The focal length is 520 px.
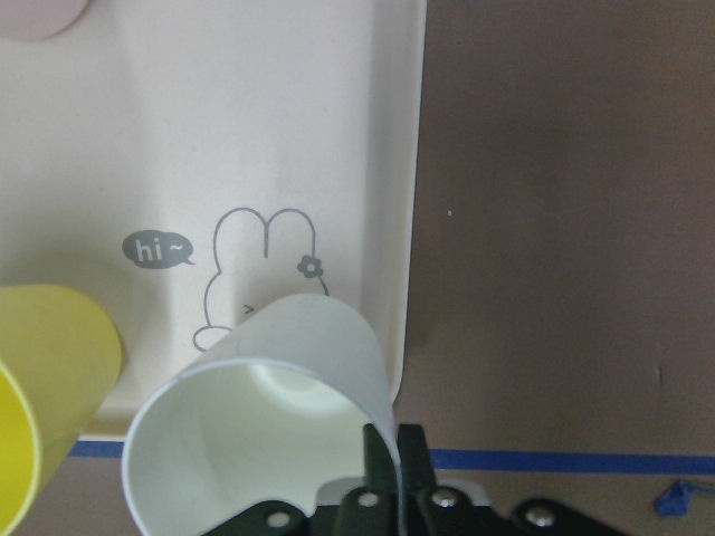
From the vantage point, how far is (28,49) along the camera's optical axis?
0.717 ft

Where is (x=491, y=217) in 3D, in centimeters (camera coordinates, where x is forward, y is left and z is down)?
(24.2, -6.0, -2.4)

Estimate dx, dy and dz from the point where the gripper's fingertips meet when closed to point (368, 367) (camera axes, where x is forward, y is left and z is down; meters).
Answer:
(0.014, 0.010, -0.025)

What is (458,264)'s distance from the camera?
0.805 ft

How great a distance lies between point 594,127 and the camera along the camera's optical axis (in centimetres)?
23.7

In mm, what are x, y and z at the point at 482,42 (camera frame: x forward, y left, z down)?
(230, -53, -100)

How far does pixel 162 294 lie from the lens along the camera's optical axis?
24.1 centimetres

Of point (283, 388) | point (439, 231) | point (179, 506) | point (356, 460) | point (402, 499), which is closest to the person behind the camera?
point (402, 499)

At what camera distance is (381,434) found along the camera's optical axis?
0.14m

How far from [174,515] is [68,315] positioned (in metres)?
0.10

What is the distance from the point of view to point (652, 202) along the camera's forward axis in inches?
9.60

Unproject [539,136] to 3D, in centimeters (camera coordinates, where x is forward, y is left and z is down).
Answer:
(23.7, -8.1, -6.0)

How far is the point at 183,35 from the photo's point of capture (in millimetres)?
223

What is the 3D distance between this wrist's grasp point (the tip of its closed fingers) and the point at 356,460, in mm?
31

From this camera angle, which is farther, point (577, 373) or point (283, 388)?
point (577, 373)

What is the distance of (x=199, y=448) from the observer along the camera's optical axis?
18.1cm

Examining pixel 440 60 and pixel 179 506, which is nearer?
pixel 179 506

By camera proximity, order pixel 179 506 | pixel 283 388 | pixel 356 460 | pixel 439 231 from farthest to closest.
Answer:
1. pixel 439 231
2. pixel 283 388
3. pixel 356 460
4. pixel 179 506

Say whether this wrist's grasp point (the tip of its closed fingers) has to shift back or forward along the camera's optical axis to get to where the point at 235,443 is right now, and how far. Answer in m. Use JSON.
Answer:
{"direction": "forward", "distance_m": 0.034}

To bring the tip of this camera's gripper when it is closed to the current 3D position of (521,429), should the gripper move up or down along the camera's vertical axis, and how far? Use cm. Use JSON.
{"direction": "down", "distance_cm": 2.3}

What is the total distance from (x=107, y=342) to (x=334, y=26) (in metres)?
0.17

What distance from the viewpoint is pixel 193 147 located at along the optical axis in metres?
0.23

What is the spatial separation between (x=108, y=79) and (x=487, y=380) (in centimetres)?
22.2

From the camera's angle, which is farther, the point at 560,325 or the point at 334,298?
the point at 560,325

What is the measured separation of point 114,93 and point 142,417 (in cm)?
15.0

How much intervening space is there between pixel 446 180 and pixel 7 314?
186 millimetres

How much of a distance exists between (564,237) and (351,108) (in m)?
0.12
